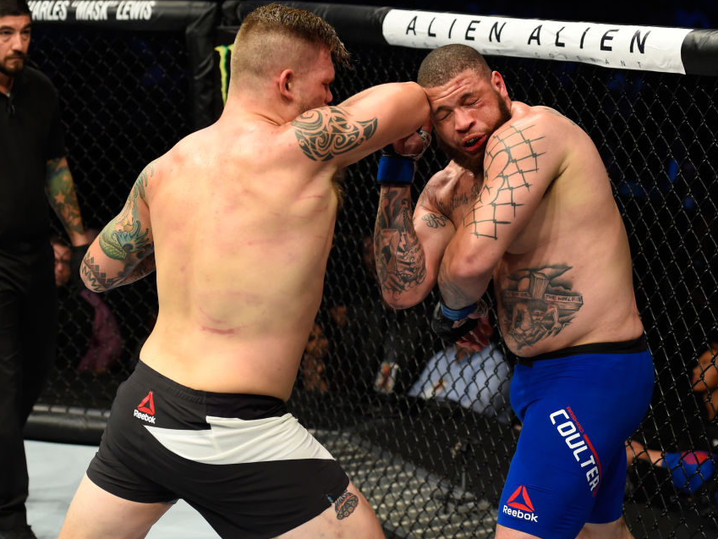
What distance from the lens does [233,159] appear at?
163 centimetres

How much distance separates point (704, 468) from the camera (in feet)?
10.0

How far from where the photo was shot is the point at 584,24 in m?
2.24

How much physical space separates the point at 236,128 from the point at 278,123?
0.27 ft

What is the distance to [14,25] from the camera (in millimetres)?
2777

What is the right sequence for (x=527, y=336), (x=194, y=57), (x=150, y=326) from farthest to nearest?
(x=150, y=326) > (x=194, y=57) > (x=527, y=336)

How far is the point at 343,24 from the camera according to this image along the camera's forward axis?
287 cm

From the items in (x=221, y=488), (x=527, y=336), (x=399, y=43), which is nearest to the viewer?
(x=221, y=488)

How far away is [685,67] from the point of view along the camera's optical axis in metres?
2.05

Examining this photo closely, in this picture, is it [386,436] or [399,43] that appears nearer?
[399,43]

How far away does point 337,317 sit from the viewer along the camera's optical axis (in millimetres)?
3663

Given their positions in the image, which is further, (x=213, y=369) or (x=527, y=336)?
(x=527, y=336)

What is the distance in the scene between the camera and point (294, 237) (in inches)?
63.6

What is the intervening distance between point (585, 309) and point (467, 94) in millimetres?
510

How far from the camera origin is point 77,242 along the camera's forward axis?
3.00 metres

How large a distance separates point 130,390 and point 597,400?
0.92 m

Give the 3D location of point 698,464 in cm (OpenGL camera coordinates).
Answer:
(97, -55, -254)

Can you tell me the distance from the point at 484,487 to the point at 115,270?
1.57m

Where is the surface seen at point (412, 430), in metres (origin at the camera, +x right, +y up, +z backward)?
(0.19, -0.58, -3.25)

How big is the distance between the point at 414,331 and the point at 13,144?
166cm

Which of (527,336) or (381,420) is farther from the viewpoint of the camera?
(381,420)

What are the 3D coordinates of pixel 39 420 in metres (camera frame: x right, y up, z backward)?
(-1.29, -0.61, -3.68)

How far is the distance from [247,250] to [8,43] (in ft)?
5.21
